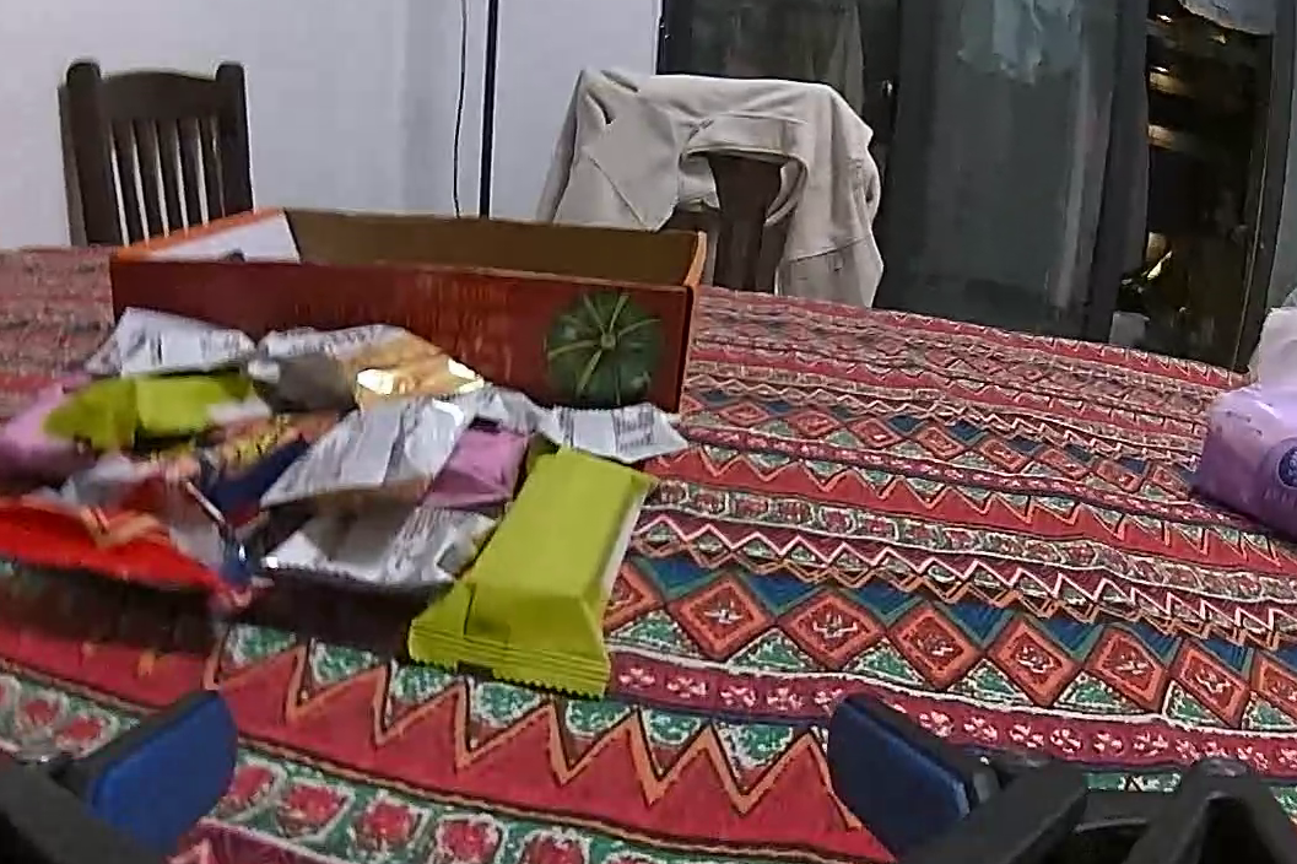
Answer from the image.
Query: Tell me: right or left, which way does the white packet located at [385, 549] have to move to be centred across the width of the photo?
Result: Right
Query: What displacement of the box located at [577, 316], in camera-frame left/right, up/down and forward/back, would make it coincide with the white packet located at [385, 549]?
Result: Left by 6.5 cm, down by 9.9 cm, back by 15.4 cm
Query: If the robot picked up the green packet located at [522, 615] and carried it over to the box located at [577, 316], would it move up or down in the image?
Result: Up
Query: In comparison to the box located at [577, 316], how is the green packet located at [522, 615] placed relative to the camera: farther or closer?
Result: Closer
